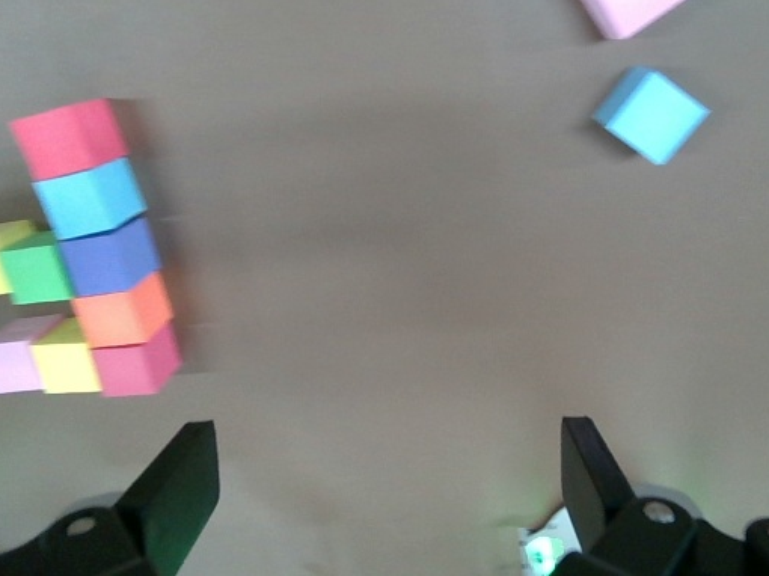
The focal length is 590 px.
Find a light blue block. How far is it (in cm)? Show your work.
Position in the image: (88, 202)
Endpoints: (82, 172), (99, 231)
Size in pixels = sqrt((99 - 82)**2 + (231 - 172)**2) = 61 px
True size ~ 5.9 cm
Depth = focal length * true size / size in pixels = 590 * 5.9 / 61 = 57.1 cm
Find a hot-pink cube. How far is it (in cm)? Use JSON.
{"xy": [128, 368], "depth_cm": 60.9}
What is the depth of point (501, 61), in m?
0.548
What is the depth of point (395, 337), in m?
0.651
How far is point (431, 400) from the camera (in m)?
0.676
